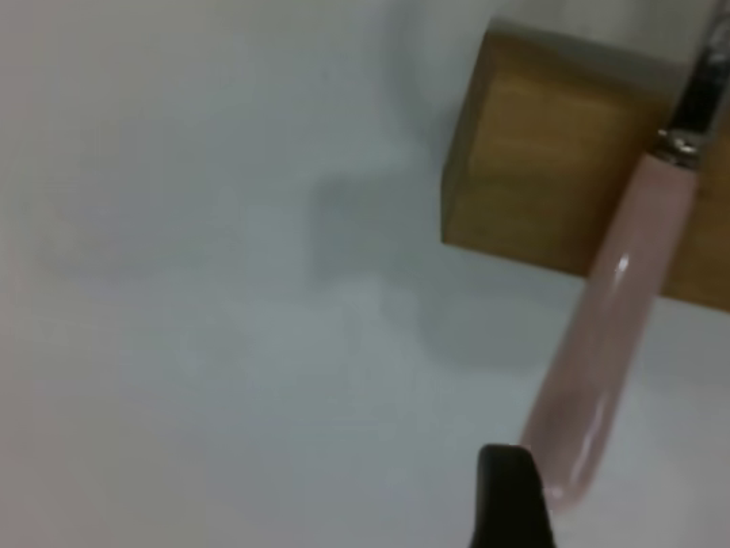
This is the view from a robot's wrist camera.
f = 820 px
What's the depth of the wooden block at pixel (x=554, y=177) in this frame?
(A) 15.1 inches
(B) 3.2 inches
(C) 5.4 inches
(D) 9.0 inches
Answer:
(C) 5.4 inches
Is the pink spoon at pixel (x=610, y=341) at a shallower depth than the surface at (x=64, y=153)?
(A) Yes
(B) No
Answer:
(A) Yes
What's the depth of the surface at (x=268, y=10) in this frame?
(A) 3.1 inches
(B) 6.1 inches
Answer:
(B) 6.1 inches
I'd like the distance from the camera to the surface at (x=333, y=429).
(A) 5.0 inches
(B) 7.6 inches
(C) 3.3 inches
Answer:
(B) 7.6 inches
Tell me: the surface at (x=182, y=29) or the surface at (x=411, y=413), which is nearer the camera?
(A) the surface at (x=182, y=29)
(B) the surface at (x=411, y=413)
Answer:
(A) the surface at (x=182, y=29)
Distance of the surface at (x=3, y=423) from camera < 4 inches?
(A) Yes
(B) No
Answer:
(B) No
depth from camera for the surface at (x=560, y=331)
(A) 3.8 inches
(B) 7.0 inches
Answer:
(B) 7.0 inches
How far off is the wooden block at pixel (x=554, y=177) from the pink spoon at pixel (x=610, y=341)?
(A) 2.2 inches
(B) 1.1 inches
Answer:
(B) 1.1 inches
